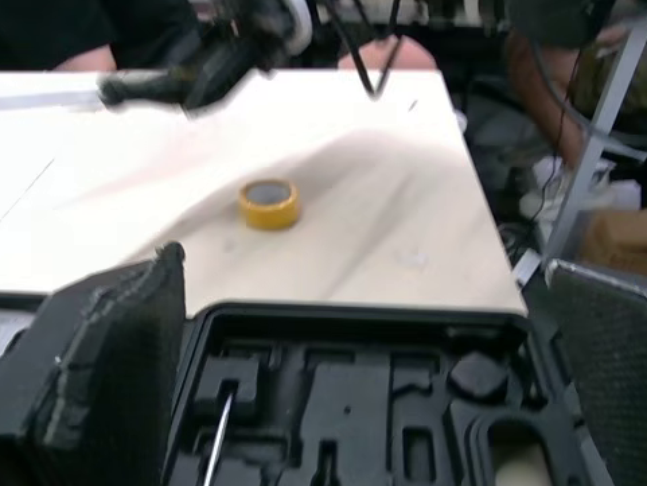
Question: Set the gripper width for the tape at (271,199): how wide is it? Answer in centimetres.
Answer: The tape at (271,199) is approximately 4.5 cm in width.

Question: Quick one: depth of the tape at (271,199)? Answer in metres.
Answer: The z-distance from the camera to the tape at (271,199) is 0.397 m.

